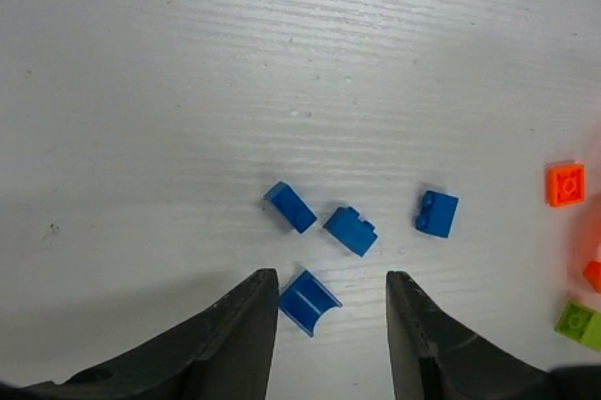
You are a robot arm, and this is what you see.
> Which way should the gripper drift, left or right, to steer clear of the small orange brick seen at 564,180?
left
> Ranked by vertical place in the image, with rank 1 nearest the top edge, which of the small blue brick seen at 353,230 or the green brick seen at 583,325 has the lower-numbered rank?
the small blue brick
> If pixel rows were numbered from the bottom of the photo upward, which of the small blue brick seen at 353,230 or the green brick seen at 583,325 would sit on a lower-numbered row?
the green brick
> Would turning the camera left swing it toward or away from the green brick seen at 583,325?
away from
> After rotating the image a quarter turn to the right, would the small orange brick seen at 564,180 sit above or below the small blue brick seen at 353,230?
below
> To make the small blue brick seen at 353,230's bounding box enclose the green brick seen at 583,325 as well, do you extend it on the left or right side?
right
